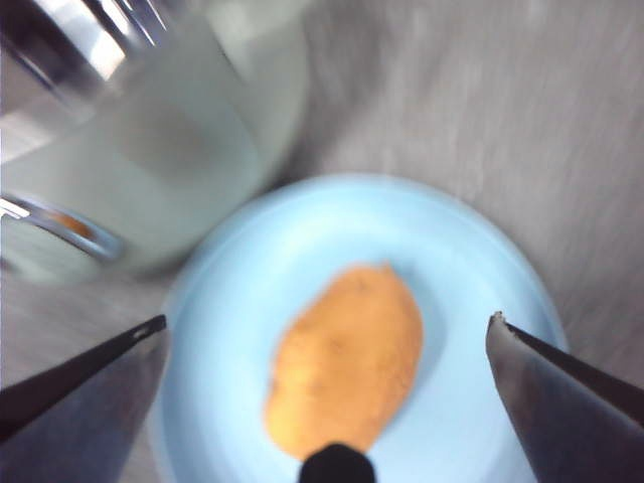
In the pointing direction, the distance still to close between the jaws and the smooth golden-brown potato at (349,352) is 4.3 cm.
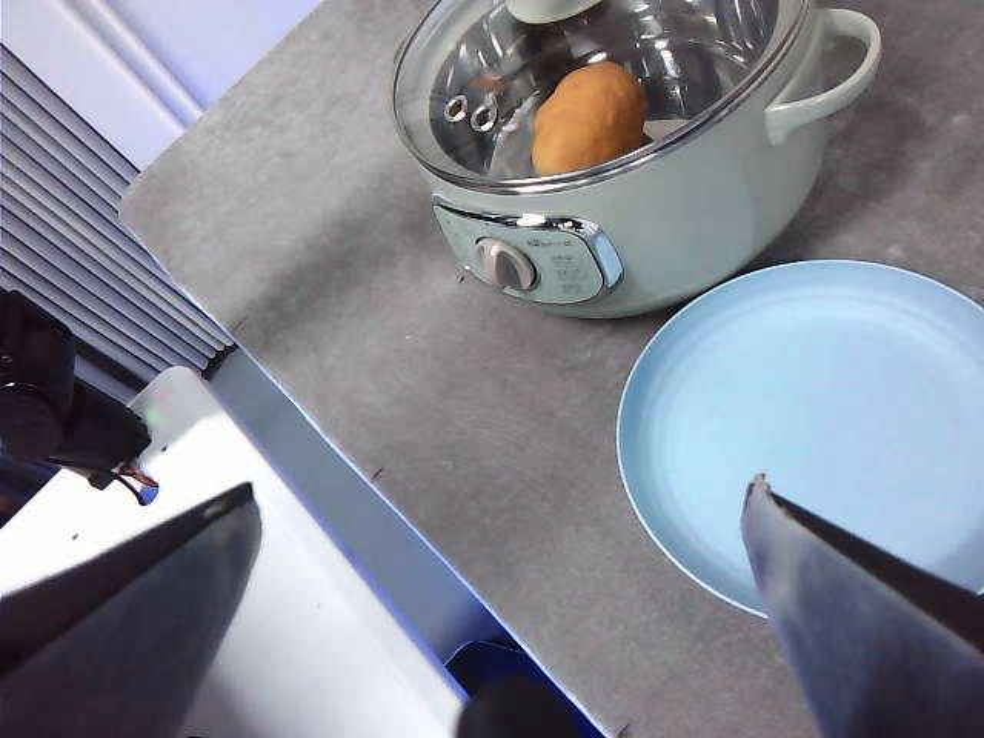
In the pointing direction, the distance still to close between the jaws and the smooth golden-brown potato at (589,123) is 30.6 cm.
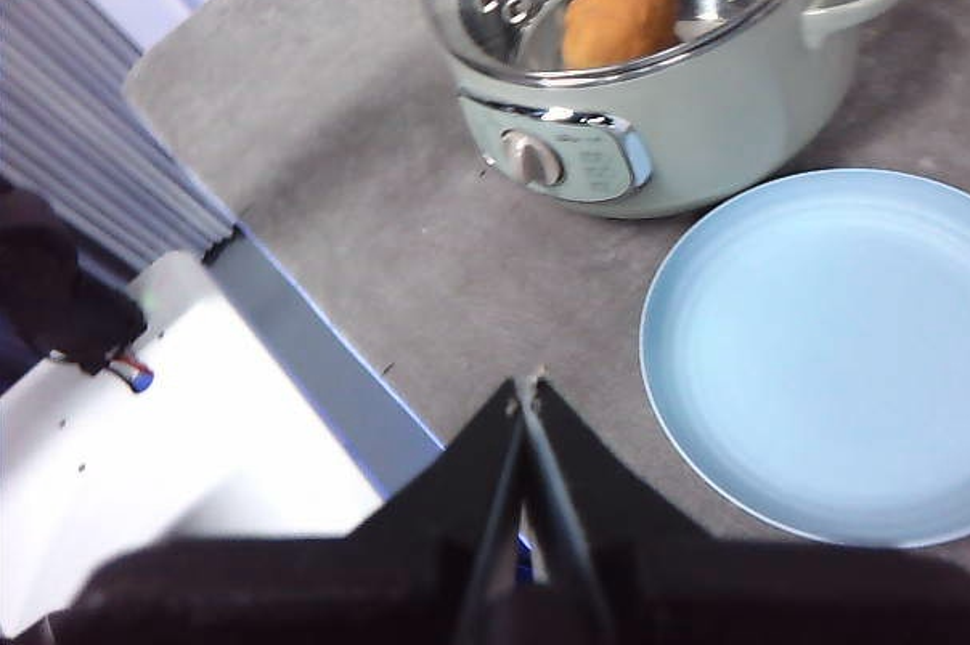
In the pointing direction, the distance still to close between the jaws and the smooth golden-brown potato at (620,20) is 31.4 cm.
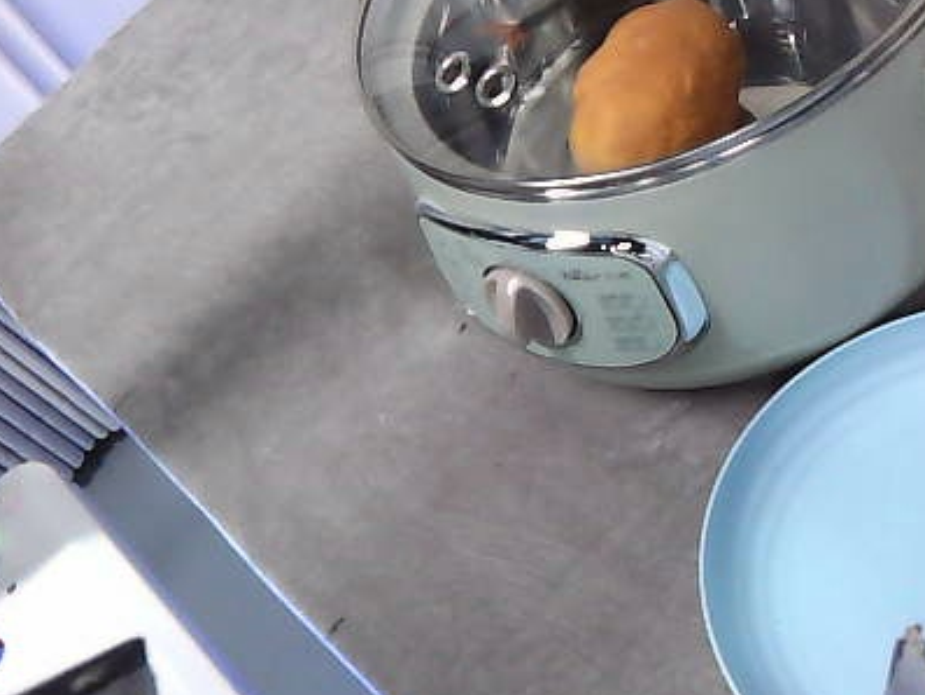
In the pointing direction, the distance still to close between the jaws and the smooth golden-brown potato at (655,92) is 30.4 cm.
